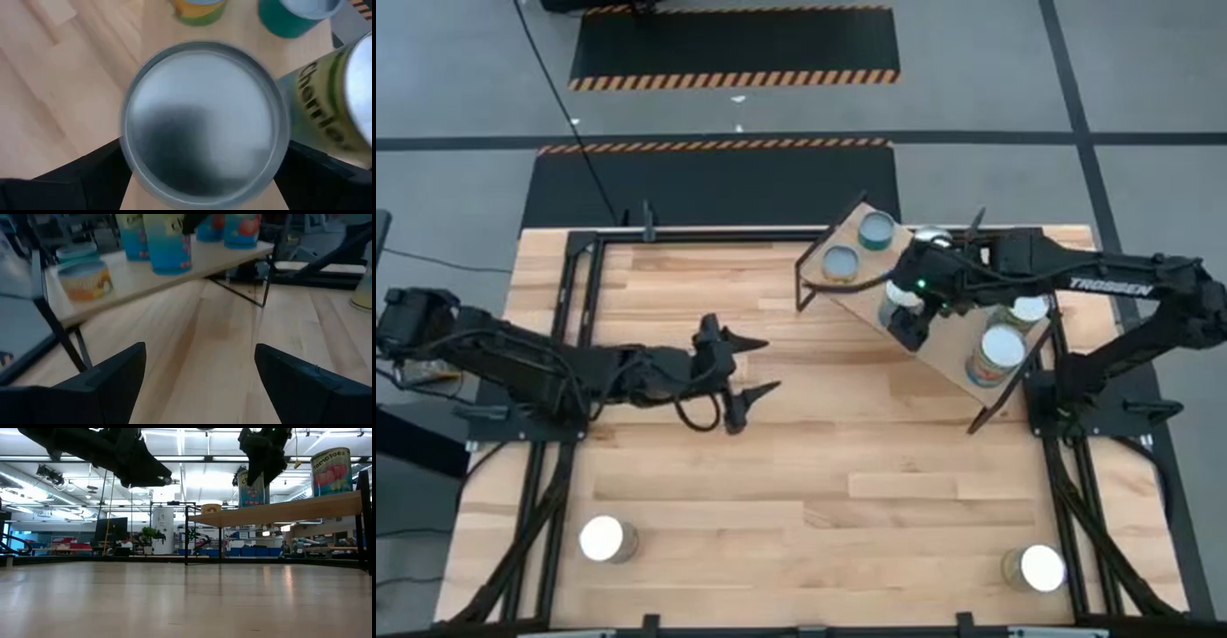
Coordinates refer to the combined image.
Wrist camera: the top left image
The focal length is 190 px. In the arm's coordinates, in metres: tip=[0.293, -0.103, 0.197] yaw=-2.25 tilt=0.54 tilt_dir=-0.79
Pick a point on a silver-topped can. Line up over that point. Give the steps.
Silver-topped can: pixel (203, 119)
Where the gripper would land: (203, 139)
Offset right in the picture ≈ -0.004 m
Offset up in the picture ≈ 0.008 m
Picture right, in the arm's axes = (cos(yaw), sin(yaw)) = (cos(-2.25), sin(-2.25)) = (-0.628, -0.778)
Picture up, in the arm's axes = (-sin(yaw), cos(yaw)) = (0.778, -0.628)
Move = offset right · picture right + offset up · picture up = -0.004 · (-0.628, -0.778) + 0.008 · (0.778, -0.628) = (0.009, -0.002) m
Target = tip + move = (0.293, -0.103) + (0.009, -0.002) = (0.302, -0.105) m
Length of the move = √(0.009² + (-0.002)²) = 0.009 m
Lined up to begin with (within 0.02 m)? 0.009 < 0.02, so yes
